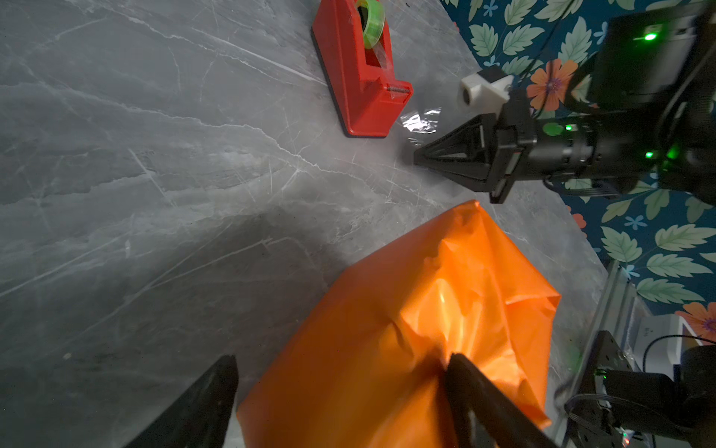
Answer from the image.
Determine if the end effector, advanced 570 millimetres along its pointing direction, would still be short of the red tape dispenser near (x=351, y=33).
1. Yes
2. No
2. No
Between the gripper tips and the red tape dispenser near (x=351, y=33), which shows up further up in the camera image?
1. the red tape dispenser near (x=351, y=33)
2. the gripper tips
1. the red tape dispenser near (x=351, y=33)
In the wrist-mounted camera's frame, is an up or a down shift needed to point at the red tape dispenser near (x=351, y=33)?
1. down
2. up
2. up
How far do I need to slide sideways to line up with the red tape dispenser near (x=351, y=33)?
5 millimetres to the right
